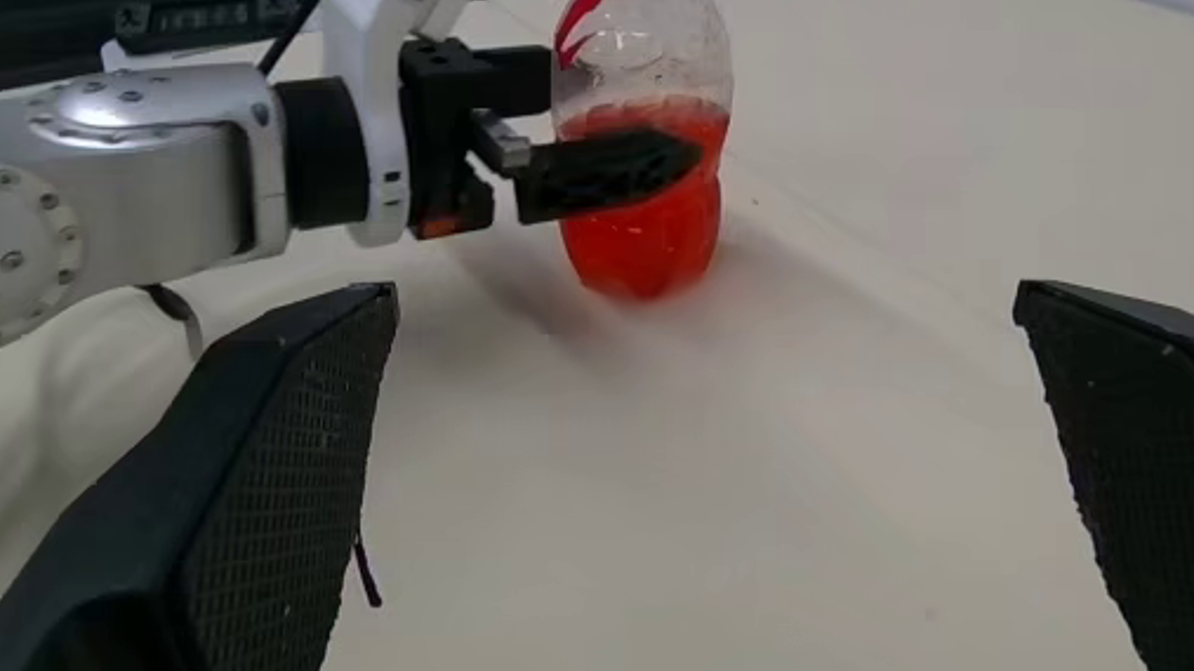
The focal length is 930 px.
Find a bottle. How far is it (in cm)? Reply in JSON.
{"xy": [641, 43], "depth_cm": 30.4}
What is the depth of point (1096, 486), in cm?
8.8
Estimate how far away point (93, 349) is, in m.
0.358
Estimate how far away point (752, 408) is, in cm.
32.8
